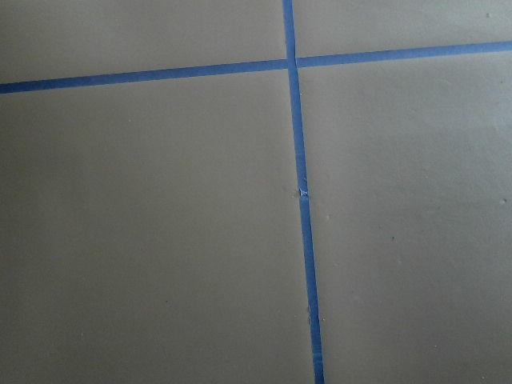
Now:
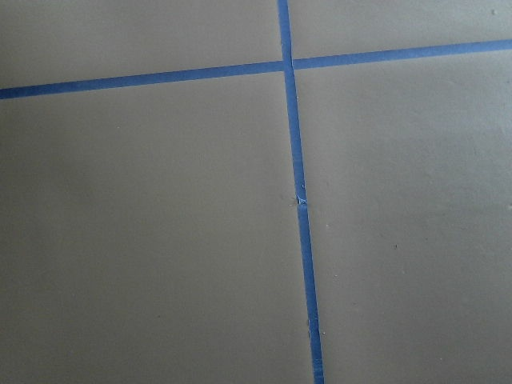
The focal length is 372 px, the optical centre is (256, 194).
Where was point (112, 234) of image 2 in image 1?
[122, 222]
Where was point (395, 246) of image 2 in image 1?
[392, 238]
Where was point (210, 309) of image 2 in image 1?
[214, 295]
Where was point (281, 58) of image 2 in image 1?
[285, 57]
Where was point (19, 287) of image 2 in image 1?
[32, 272]
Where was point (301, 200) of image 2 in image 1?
[303, 192]
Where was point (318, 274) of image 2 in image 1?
[318, 263]
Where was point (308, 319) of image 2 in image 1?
[308, 306]
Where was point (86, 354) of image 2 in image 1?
[95, 337]
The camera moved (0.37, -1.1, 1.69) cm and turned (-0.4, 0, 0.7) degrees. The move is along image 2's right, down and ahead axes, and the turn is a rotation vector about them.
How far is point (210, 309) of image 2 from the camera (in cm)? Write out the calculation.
Same point in image 1: (214, 295)
Lens distortion: small
With the camera's turn undone = (214, 295) rotated by (0.4, 0, -0.7) degrees = (215, 293)
Disparity in y = 293 − 309 = -16 px
Pixels from centre = 293 − 194 = 99 px
Depth = (focal length × move down − pixels from centre × move ahead) / disparity = (372 × (-1.1) − 99 × 1.69) / (-16) = (-409.2 − 167.31) / (-16) = -576.51 / (-16) = 36.0 cm
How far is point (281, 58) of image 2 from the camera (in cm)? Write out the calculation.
Same point in image 1: (285, 57)
Lens distortion: small
With the camera's turn undone = (285, 57) rotated by (0.4, 0, -0.7) degrees = (283, 54)
Disparity in y = 54 − 58 = -4 px, too small to triangulate
Estimated depth ≈ 36.1 cm
